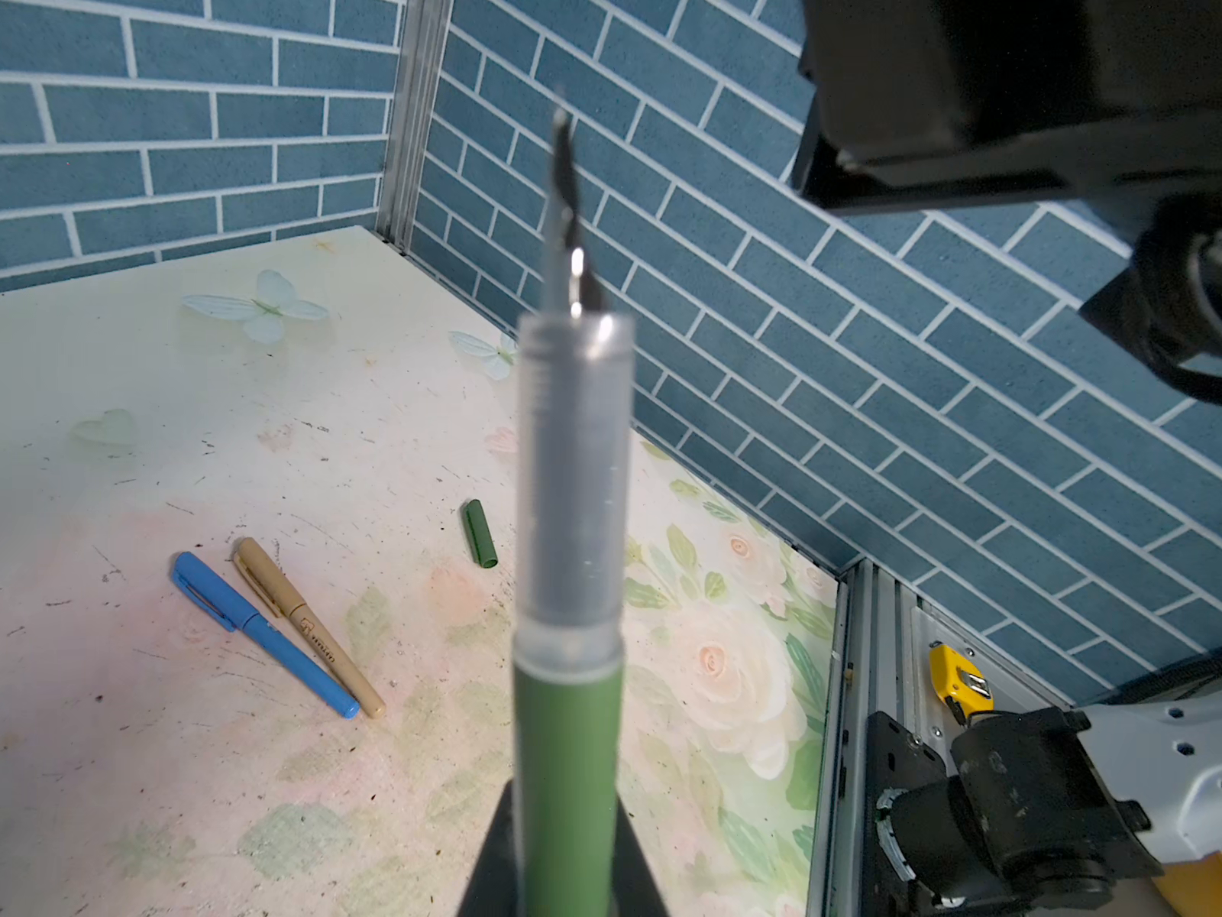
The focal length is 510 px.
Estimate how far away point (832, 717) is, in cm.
44.2
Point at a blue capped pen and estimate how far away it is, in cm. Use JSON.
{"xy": [262, 635], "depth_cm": 29.5}
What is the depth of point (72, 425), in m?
0.34
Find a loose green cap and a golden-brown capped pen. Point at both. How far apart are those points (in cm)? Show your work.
Loose green cap: at (480, 532), depth ≈ 40.0 cm
Golden-brown capped pen: at (309, 627), depth ≈ 30.7 cm
Gap across the image ≈ 9.9 cm
Depth gap = 40.0 - 30.7 = 9.3 cm
Total distance = √(gap across the image² + depth gap²) = √(9.9² + 9.3²) = 13.6 cm
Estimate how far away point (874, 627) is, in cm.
53.0
